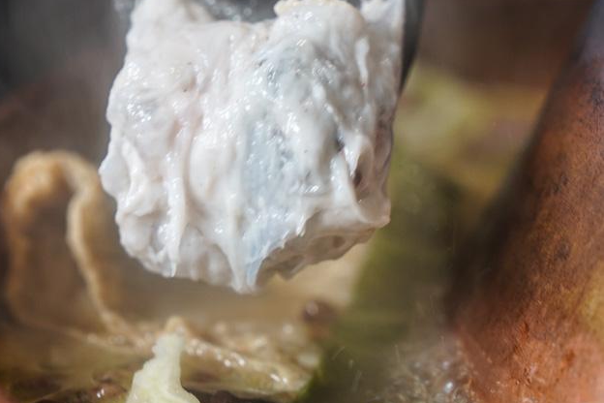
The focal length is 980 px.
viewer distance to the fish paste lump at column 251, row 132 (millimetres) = 151
